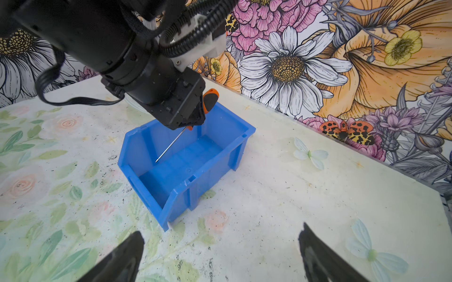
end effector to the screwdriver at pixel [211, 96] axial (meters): 0.22
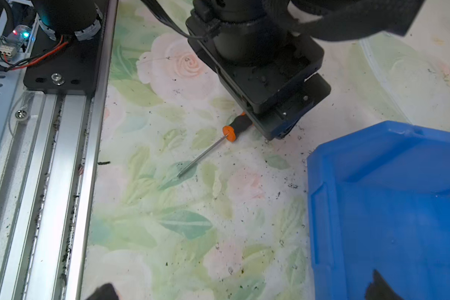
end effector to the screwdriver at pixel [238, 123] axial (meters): 0.22
